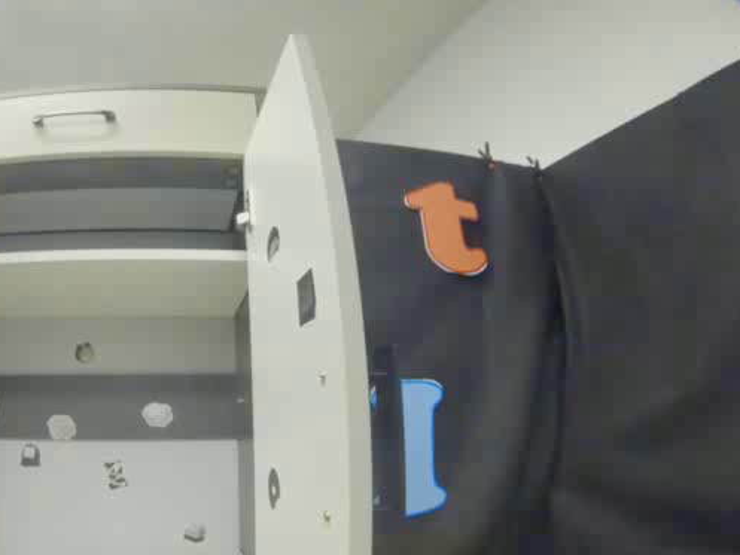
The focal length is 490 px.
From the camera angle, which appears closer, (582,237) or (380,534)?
(380,534)

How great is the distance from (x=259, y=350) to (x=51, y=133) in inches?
17.94

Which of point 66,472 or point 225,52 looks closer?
point 66,472

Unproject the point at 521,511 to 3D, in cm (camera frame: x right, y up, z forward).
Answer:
(39.1, -56.3, 94.6)

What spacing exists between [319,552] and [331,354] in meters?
0.148

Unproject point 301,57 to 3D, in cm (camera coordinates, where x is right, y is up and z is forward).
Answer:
(-4.4, 24.2, 41.1)

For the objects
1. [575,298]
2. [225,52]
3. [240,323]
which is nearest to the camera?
[240,323]

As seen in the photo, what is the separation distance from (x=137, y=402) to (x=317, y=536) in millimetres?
531

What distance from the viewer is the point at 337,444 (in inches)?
10.36

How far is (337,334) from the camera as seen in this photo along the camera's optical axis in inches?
11.18

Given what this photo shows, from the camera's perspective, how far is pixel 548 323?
1.115m

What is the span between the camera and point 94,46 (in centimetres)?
142.2

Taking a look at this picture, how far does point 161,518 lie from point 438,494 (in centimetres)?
57.0

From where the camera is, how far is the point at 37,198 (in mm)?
597

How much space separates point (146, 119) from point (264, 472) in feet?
1.813

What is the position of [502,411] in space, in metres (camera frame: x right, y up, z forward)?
(0.308, -0.312, 0.999)

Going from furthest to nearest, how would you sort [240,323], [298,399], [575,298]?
[575,298] → [240,323] → [298,399]

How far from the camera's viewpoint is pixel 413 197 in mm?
1154

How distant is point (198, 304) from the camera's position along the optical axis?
71.0cm

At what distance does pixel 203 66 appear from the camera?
5.602 ft

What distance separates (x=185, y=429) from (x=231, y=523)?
0.195 meters

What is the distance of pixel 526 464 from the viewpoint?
0.979 meters

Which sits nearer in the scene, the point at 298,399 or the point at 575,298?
the point at 298,399
